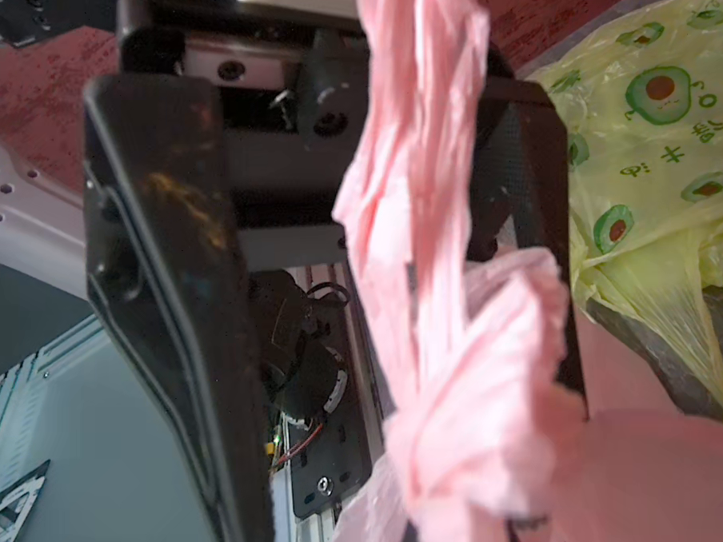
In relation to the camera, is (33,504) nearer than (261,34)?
No

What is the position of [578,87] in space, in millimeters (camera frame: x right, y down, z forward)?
(228, -178, 516)

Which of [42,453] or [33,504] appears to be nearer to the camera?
[33,504]

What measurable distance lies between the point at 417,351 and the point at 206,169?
1.97 inches

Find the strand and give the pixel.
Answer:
(415, 89)

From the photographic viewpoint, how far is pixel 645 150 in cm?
45.5

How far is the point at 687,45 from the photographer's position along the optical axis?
450mm

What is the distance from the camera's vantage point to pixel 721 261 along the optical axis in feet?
1.140

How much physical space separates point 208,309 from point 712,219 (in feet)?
1.270

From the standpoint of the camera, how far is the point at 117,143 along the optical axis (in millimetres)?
97

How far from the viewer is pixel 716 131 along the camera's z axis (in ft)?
1.339

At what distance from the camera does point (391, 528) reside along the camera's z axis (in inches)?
6.94

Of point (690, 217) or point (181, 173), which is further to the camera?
point (690, 217)

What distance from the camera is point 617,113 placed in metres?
0.490

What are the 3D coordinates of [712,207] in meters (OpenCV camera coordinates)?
(0.259, -0.043, 0.361)

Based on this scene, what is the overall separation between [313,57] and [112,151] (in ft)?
0.158

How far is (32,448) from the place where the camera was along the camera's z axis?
0.783 metres
